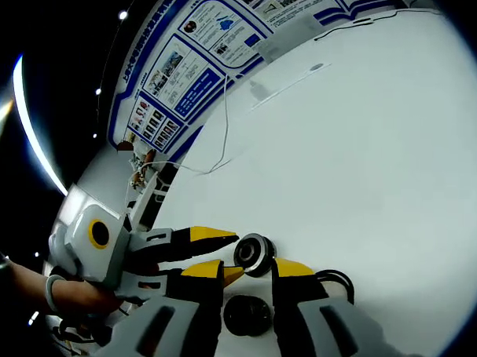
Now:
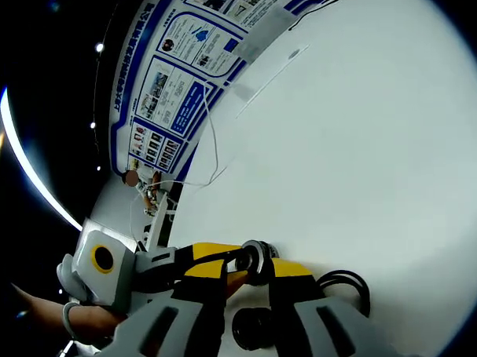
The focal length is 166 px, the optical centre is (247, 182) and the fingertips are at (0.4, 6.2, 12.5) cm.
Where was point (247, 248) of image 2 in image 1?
[249, 240]
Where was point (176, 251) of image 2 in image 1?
[172, 232]
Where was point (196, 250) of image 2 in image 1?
[193, 233]
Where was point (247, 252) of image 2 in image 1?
[249, 243]
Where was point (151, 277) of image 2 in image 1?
[144, 256]
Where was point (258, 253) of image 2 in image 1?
[260, 245]
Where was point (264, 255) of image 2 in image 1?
[266, 249]
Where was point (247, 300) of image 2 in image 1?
[241, 288]
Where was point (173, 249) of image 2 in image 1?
[169, 230]
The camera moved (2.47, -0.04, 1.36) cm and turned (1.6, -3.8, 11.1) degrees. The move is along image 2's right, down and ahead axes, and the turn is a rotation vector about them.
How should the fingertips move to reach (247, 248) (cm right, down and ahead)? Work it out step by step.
Same point in image 1: (249, 240)
Lens distortion: small
Without the rotation = (249, 240) rotated by (-1.6, 3.8, -11.1) degrees = (272, 243)
Parallax in x = 272 − 247 = 25 px
Pixels from centre = 272 − 247 = 25 px
Depth = (focal length × move right − pixels from centre × move ahead) ÷ parallax = (166 × 2.47 − 25 × 1.36) ÷ 25 = (410.02 − 34) ÷ 25 = 376.02 ÷ 25 = 15.0 cm
Right of the camera ≈ 0.0 cm
Down from the camera ≈ 6.3 cm
From the fingertips = (right, down, depth) − fingertips = (0.0, 6.3, 15.0) − (0.4, 6.2, 12.5) = (-0.4, 0.1, 2.5) cm
Between the fingers? no
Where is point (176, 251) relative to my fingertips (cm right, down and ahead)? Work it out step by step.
Same point in image 1: (172, 232)
Lens distortion: too large to triangulate
Depth by eye ≈ 15.0 cm
Right of the camera ≈ -7.3 cm
Down from the camera ≈ 7.2 cm
From the fingertips = (right, down, depth) − fingertips = (-7.3, 7.2, 15.0) − (0.4, 6.2, 12.5) = (-7.7, 1.0, 2.5) cm
Between the fingers? no
